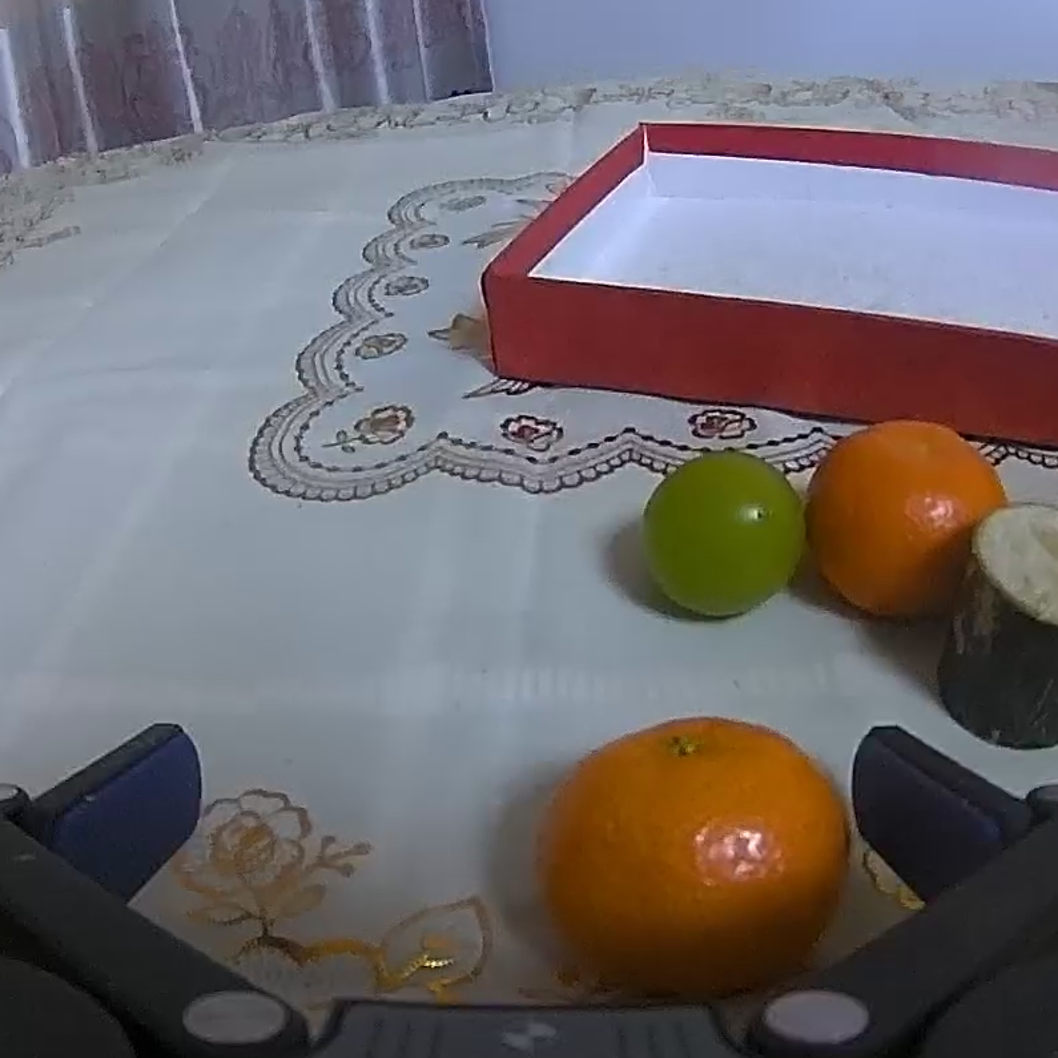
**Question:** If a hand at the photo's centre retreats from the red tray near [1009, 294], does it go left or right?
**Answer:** left

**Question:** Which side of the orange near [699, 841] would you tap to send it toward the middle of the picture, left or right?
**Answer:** right

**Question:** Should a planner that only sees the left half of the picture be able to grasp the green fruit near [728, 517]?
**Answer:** no

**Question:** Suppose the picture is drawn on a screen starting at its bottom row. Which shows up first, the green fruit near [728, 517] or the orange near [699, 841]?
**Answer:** the orange

